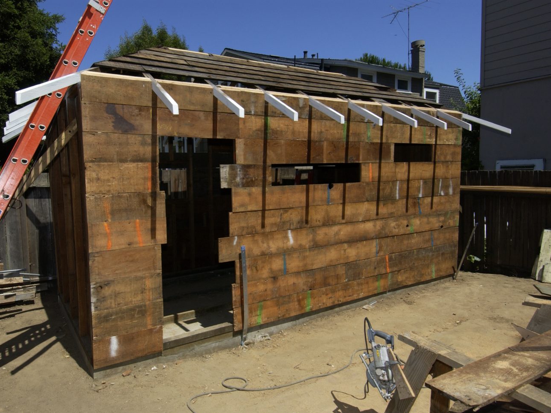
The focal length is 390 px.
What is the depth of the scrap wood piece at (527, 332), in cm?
431.2
